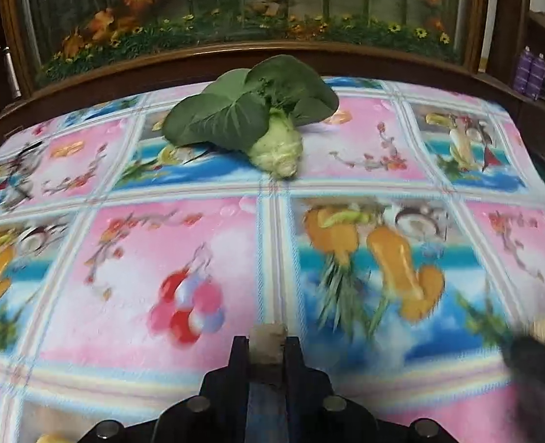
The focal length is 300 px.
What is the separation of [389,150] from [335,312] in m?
0.177

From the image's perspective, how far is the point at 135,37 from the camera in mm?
836

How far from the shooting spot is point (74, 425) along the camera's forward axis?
8.6 centimetres

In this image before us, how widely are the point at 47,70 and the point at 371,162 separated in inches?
49.96

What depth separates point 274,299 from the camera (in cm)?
13.8

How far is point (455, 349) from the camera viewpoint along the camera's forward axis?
114 mm

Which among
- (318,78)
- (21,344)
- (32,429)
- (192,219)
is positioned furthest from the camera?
(318,78)

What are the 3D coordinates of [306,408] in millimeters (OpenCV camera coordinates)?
(9, 46, 65)

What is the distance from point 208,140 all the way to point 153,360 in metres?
0.166

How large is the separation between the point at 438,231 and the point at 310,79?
13.9 centimetres

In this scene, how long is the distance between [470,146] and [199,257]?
0.942 feet

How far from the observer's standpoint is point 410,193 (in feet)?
0.674

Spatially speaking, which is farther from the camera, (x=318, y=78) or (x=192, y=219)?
(x=318, y=78)

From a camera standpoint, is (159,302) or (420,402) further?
(159,302)

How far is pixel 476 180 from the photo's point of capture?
0.229 meters

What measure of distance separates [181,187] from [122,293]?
9.4 cm

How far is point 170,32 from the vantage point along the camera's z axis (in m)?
0.857

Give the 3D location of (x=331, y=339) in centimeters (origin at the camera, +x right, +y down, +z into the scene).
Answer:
(2.6, 5.0, 12.2)

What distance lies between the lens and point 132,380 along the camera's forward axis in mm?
106

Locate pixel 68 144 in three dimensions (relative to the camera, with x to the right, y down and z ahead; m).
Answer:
(-0.227, -0.097, 0.280)

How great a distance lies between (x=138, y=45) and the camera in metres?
0.849

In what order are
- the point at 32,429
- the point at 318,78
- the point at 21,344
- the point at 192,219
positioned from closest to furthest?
the point at 32,429 → the point at 21,344 → the point at 192,219 → the point at 318,78

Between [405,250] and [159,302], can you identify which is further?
[405,250]
